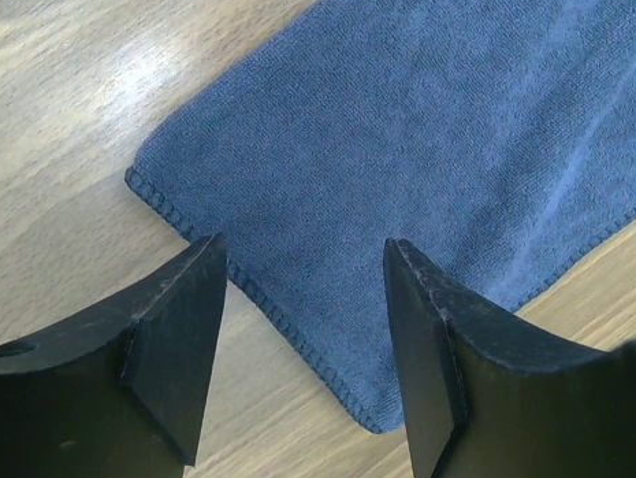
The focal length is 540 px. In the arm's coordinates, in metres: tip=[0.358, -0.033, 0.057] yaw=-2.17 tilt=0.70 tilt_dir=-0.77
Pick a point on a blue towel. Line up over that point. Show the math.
Blue towel: pixel (542, 60)
Spot straight below the gripper: (293, 212)
Offset right in the picture ≈ 0.090 m
Offset up in the picture ≈ 0.051 m
Picture right, in the arm's axes = (cos(yaw), sin(yaw)) = (cos(-2.17), sin(-2.17)) = (-0.564, -0.826)
Picture up, in the arm's axes = (-sin(yaw), cos(yaw)) = (0.826, -0.564)
Move = offset right * picture right + offset up * picture up = 0.090 * (-0.564, -0.826) + 0.051 * (0.826, -0.564) = (-0.009, -0.103) m
Target = tip + move = (0.358, -0.033) + (-0.009, -0.103) = (0.349, -0.136) m
Distance to move = sqrt((-0.009)^2 + (-0.103)^2) = 0.103 m
Lined up already (within 0.02 m)? 0.103 >= 0.02, so no
